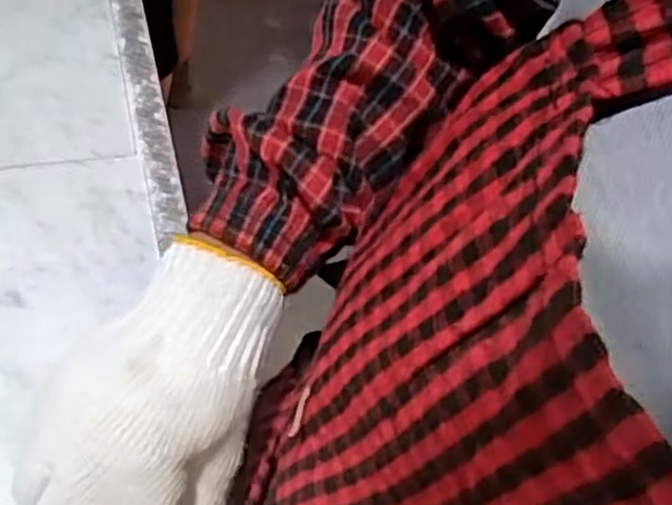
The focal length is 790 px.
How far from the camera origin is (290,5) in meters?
1.694

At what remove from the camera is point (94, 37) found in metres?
0.531

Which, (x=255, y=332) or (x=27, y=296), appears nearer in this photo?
(x=255, y=332)

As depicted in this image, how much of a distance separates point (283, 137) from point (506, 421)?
185mm

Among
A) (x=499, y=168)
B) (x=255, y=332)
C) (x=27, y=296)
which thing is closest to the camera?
(x=499, y=168)

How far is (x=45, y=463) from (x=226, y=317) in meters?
0.096

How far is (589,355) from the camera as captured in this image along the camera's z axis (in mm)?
159

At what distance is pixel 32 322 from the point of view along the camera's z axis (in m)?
0.416

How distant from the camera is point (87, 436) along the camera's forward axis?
31.1 cm

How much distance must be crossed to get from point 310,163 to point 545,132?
156 millimetres

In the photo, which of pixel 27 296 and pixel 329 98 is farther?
pixel 27 296

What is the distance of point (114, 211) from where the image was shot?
1.528 ft

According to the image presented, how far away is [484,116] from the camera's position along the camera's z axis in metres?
0.224

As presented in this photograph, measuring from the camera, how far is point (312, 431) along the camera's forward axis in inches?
11.64

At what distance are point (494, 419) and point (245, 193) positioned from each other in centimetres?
18.8

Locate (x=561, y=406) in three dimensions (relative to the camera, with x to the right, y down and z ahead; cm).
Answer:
(4.3, 3.0, 16.9)

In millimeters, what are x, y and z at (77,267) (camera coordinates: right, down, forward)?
(-150, 9, 443)

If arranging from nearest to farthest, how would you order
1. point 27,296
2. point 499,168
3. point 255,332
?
point 499,168
point 255,332
point 27,296

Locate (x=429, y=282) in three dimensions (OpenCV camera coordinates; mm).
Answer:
(24, 8, 222)

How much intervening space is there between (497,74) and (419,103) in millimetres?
124

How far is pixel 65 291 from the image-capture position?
0.433m

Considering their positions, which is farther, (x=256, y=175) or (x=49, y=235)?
(x=49, y=235)

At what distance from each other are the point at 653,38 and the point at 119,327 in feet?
0.767
